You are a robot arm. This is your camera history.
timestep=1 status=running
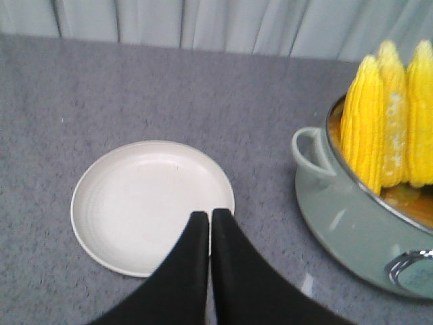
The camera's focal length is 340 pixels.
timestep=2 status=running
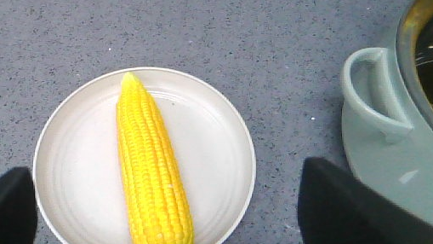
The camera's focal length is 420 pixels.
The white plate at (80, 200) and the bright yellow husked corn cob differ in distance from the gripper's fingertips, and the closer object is the bright yellow husked corn cob.
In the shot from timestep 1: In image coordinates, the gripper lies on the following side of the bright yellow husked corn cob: left.
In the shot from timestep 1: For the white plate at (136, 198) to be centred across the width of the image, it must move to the right.
